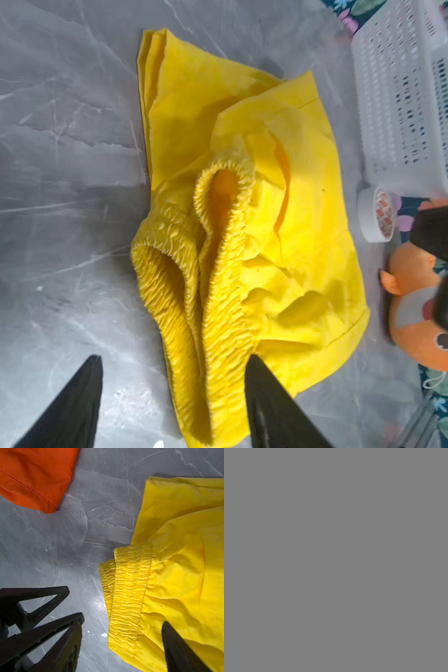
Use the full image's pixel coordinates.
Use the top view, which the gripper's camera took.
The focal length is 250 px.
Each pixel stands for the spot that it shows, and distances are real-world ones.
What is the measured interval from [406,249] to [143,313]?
525mm

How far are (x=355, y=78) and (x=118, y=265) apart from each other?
1.797ft

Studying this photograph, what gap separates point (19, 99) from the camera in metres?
0.13

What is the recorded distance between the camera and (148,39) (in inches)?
7.84

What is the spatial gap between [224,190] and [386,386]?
0.50 metres

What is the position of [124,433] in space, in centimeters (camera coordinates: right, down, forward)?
(-6.7, 13.1, 15.5)

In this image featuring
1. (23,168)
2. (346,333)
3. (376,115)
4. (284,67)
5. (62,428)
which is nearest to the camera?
(62,428)

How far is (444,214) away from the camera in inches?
4.95

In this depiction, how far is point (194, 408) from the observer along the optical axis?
16.7 centimetres

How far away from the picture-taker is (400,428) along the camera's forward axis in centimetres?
50.0

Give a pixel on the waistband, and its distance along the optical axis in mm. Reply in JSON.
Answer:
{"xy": [223, 271], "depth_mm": 147}

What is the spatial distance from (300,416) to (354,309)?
26.8cm

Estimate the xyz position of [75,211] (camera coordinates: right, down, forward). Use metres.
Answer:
(-0.098, -0.008, 0.148)

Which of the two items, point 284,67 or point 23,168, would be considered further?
point 284,67

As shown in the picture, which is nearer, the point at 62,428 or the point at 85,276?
the point at 62,428

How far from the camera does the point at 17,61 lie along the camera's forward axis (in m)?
0.13

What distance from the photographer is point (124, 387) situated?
0.16 m

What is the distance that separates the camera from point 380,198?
0.52 metres
